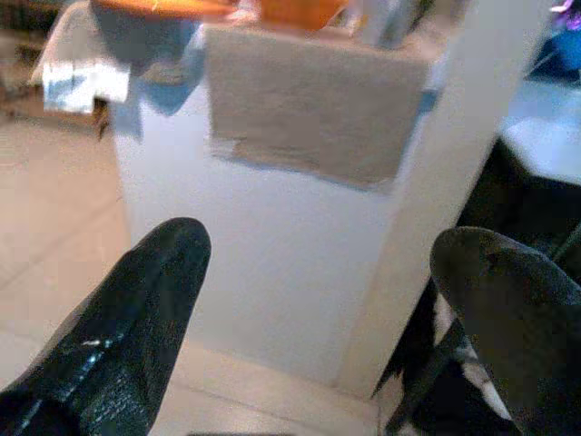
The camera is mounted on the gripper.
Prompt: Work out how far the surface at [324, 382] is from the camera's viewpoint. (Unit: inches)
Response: 35.4 in

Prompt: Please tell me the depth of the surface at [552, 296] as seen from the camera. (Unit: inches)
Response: 2.6 in

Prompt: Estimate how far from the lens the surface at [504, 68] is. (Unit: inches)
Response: 18.4 in

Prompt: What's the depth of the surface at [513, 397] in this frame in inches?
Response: 2.9 in

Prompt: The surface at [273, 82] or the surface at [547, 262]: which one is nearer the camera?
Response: the surface at [547, 262]

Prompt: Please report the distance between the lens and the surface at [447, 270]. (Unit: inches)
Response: 3.8 in

